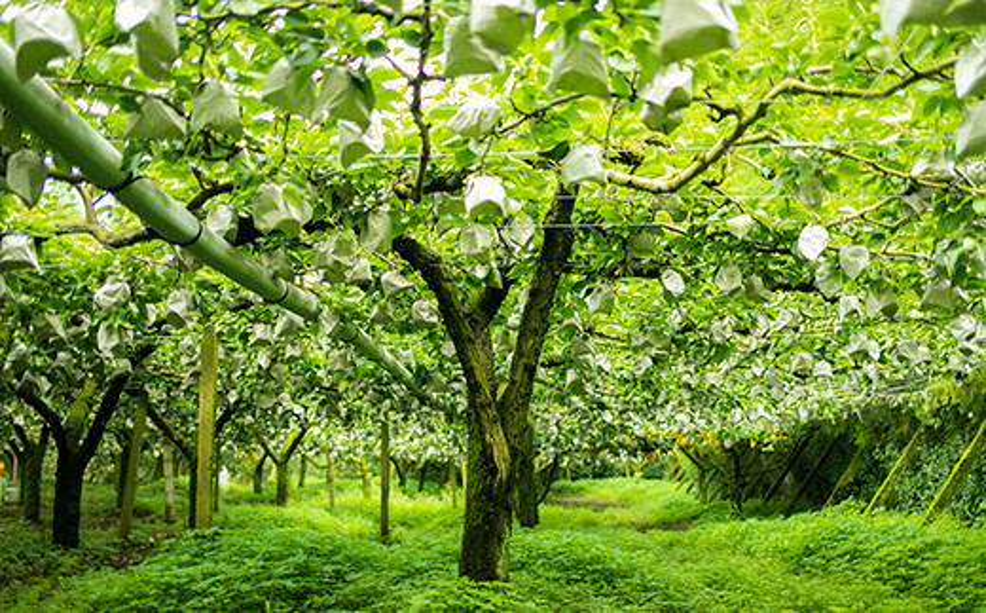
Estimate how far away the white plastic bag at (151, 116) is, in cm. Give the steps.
Edges: (125, 126), (186, 126)
Real size ≈ 18.8 cm
Size in pixels = 186 - 125 = 61 px
Focal length ≈ 670 px
Distance = focal length * real size / size in pixels = 670 * 18.8 / 61 = 206.5 cm
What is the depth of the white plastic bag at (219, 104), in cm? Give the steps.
Edges: (216, 79), (216, 132)
Real size ≈ 15.8 cm
Size in pixels = 132 - 79 = 53 px
Distance = focal length * real size / size in pixels = 670 * 15.8 / 53 = 199.7 cm
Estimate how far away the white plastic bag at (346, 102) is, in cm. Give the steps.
Edges: (321, 85), (374, 106)
Real size ≈ 15.2 cm
Size in pixels = sqrt((374 - 321)^2 + (106 - 85)^2) = 57 px
Distance = focal length * real size / size in pixels = 670 * 15.2 / 57 = 178.7 cm
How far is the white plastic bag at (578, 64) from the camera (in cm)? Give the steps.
Edges: (582, 30), (582, 94)
Real size ≈ 14.7 cm
Size in pixels = 94 - 30 = 64 px
Distance = focal length * real size / size in pixels = 670 * 14.7 / 64 = 153.9 cm
